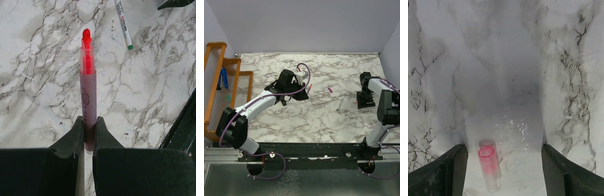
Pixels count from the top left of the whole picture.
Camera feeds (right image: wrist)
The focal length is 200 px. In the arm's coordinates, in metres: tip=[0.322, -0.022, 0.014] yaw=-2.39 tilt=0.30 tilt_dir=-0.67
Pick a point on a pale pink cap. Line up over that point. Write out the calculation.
Pale pink cap: at (489, 166)
Where the gripper would land: (504, 147)
Gap right in the image: about -0.012 m
Gap up in the image: about -0.019 m
Image right, in the arm's axes = (cos(yaw), sin(yaw)) = (cos(-2.39), sin(-2.39)) = (-0.731, -0.683)
Image up, in the arm's axes = (-sin(yaw), cos(yaw)) = (0.683, -0.731)
Move = gap right * image right + gap up * image up = -0.012 * (-0.731, -0.683) + (-0.019) * (0.683, -0.731) = (-0.004, 0.022) m
Target = tip + move = (0.322, -0.022) + (-0.004, 0.022) = (0.318, 0.000) m
Length of the move = sqrt((-0.004)^2 + 0.022^2) = 0.022 m
Lined up before moving (within 0.02 m)? 0.022 >= 0.02, so no
